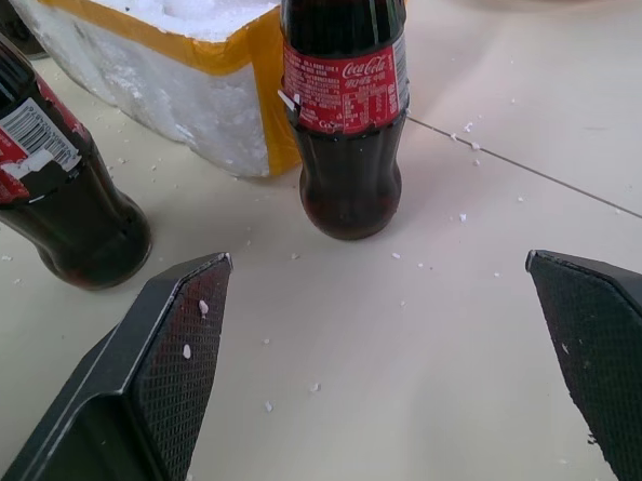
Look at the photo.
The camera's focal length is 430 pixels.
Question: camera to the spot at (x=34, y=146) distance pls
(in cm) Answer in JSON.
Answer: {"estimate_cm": 16.6}

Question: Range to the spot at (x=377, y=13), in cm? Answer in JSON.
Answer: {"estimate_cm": 15.4}

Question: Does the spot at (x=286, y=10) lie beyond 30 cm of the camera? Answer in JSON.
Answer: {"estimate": false}

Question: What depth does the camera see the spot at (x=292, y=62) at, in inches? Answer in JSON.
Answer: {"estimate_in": 6.6}

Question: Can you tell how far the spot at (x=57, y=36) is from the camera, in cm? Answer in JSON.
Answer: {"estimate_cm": 28.2}

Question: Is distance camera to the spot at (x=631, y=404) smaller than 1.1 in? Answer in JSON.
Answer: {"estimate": false}

